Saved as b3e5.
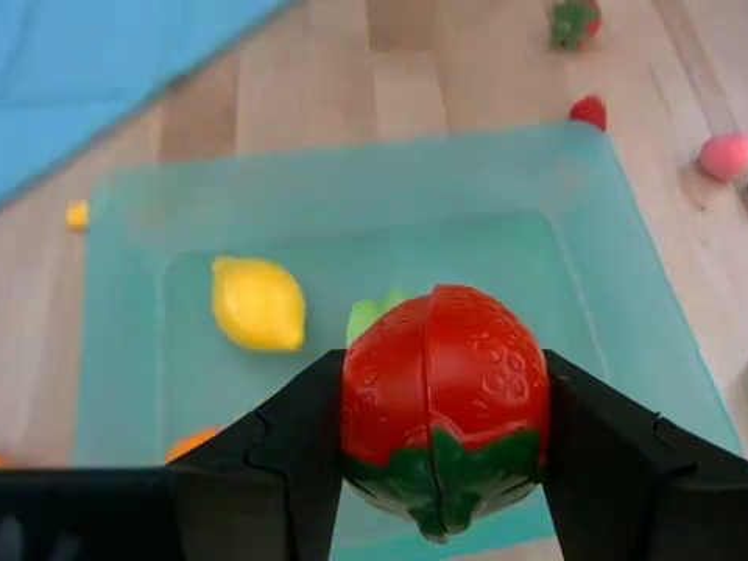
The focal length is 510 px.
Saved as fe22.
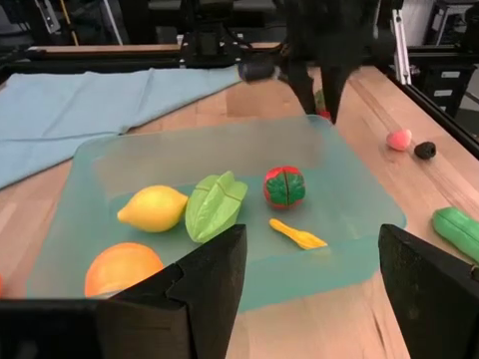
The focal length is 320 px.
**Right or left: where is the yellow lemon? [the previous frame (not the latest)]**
left

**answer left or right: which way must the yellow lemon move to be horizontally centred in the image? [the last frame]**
right

